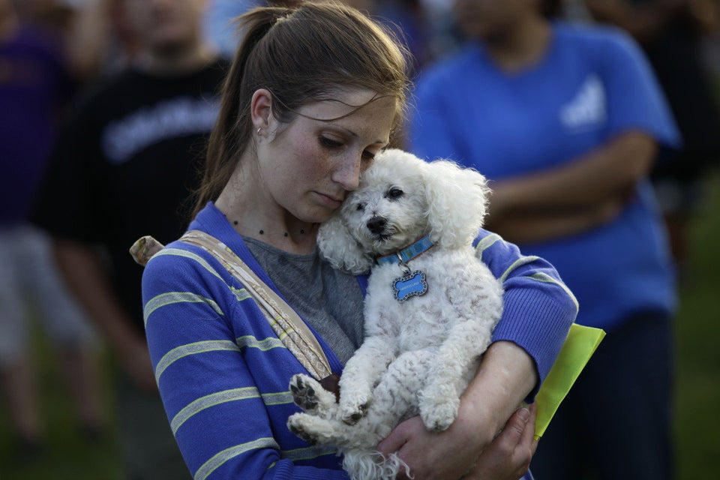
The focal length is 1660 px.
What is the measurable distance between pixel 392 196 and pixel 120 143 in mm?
2829

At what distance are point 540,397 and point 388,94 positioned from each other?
32.2 inches

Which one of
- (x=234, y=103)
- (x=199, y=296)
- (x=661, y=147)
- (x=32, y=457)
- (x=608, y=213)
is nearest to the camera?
(x=199, y=296)

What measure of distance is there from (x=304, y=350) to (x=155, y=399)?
132 inches

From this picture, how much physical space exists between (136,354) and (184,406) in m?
3.56

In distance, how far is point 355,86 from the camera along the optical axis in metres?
3.70

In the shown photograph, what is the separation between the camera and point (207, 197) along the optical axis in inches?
170

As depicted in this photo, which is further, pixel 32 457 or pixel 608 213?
pixel 32 457

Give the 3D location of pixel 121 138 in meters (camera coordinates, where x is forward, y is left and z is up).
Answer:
(6.59, 0.95, 0.40)

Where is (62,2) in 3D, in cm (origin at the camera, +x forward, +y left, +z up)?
(1186, 212, 170)

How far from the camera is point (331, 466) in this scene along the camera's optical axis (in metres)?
3.62

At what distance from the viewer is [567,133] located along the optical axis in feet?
20.6

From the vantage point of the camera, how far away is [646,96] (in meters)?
6.32

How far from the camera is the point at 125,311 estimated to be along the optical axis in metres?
7.09

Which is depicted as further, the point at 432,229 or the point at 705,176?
the point at 705,176

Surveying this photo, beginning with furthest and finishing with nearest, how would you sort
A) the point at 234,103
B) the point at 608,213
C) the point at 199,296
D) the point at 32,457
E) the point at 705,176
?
1. the point at 705,176
2. the point at 32,457
3. the point at 608,213
4. the point at 234,103
5. the point at 199,296

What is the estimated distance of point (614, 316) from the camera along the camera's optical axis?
5988mm

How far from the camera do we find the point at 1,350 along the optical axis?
1026 cm

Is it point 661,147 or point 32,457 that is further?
point 32,457

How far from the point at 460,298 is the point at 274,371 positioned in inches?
19.1

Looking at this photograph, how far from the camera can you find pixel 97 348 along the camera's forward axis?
12461 millimetres

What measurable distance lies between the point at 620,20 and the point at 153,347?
26.9 feet

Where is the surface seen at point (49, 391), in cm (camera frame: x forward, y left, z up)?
(1226, 229, -112)
